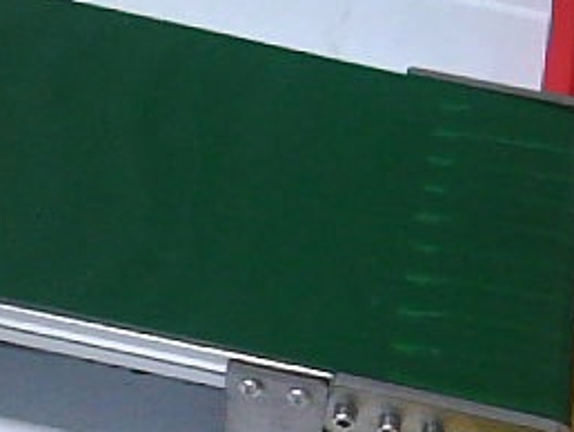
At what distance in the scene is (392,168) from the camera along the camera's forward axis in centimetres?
39.9

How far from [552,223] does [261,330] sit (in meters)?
0.11

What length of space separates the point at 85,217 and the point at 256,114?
0.08m

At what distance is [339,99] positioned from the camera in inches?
16.57

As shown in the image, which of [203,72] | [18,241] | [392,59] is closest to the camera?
[18,241]

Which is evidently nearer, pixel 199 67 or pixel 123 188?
pixel 123 188

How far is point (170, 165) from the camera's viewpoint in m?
0.39

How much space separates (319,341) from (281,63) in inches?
5.16

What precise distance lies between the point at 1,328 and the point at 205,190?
8.3 centimetres

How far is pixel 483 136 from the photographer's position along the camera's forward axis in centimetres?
41.2

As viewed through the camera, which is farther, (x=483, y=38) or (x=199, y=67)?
(x=483, y=38)

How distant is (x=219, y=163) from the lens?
0.40m

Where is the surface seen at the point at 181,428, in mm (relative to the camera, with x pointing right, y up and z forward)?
(-39, -78, 403)

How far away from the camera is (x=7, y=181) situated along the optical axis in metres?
0.38

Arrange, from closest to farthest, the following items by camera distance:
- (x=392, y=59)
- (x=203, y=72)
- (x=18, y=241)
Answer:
(x=18, y=241) < (x=203, y=72) < (x=392, y=59)

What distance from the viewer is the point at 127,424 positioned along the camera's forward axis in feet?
1.32

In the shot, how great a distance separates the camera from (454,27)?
22.54 inches

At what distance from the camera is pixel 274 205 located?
383 millimetres

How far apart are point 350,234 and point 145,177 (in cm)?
7.5

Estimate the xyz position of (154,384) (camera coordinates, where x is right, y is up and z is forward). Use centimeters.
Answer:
(-4.9, -6.3, 41.0)

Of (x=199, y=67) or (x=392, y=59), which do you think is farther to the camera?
(x=392, y=59)

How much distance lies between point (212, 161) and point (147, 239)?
0.04 metres

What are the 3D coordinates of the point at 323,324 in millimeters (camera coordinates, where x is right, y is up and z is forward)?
(12, -35, 352)
